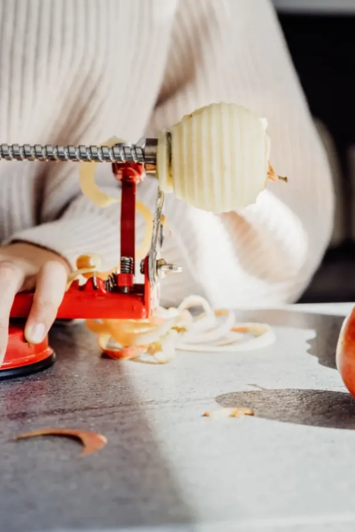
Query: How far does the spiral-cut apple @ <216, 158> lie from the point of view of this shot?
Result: roughly 54.4 centimeters
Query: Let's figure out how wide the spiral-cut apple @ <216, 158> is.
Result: roughly 7.2 centimeters
